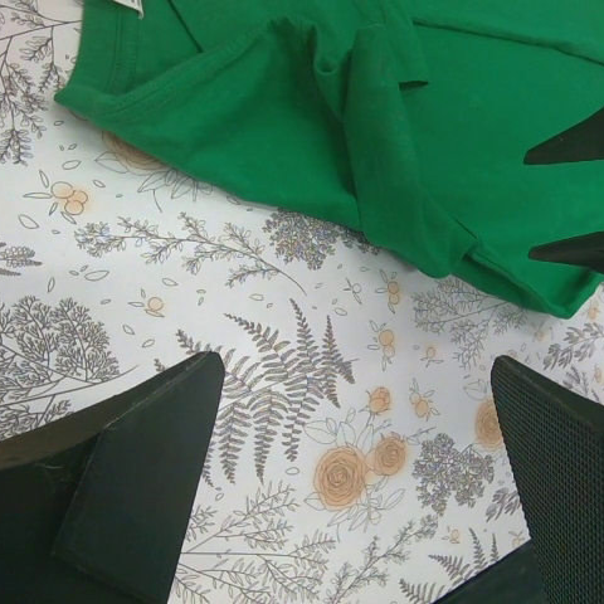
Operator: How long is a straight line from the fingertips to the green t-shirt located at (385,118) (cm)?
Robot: about 19.0 cm
